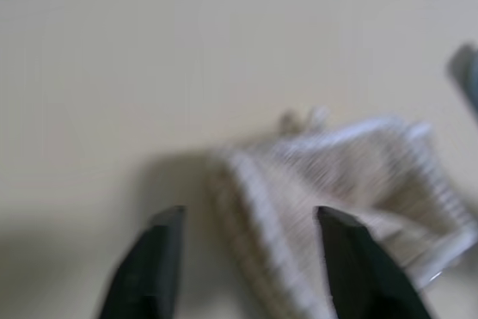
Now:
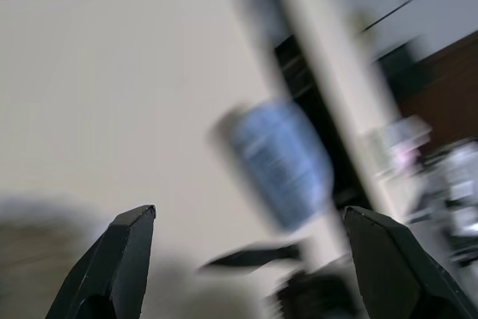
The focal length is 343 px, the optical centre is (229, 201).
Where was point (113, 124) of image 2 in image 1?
[393, 42]
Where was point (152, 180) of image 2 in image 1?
[423, 94]
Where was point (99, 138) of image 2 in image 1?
[386, 53]
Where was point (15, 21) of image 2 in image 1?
out of view
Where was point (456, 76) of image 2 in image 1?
out of view
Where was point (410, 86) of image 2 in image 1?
out of view
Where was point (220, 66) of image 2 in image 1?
out of view
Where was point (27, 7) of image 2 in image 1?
out of view
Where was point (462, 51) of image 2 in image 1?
out of view
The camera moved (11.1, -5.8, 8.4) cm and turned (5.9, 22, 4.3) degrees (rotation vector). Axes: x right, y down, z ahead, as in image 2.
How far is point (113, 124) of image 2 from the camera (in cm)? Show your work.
In image 1: (393, 42)
Lens distortion: small
With the camera's turn undone = (393, 42) rotated by (-5.9, -22, -4.3) degrees = (238, 90)
Shift in x = 238 - 113 = 125 px
Pixels from centre = 238 - 229 = 9 px
Depth = (focal length * move right - pixels from centre * move ahead) / shift = (343 * 11.1 - 9 * 8.4) / 125 = (3807.3 - 75.6) / 125 = 3731.7 / 125 = 29.9 cm
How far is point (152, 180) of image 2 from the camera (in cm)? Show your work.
In image 1: (423, 94)
Lens distortion: small
With the camera's turn undone = (423, 94) rotated by (-5.9, -22, -4.3) degrees = (266, 135)
Shift in x = 266 - 152 = 114 px
Pixels from centre = 266 - 229 = 37 px
Depth = (focal length * move right - pixels from centre * move ahead) / shift = (343 * 11.1 - 37 * 8.4) / 114 = (3807.3 - 310.8) / 114 = 3496.5 / 114 = 30.7 cm
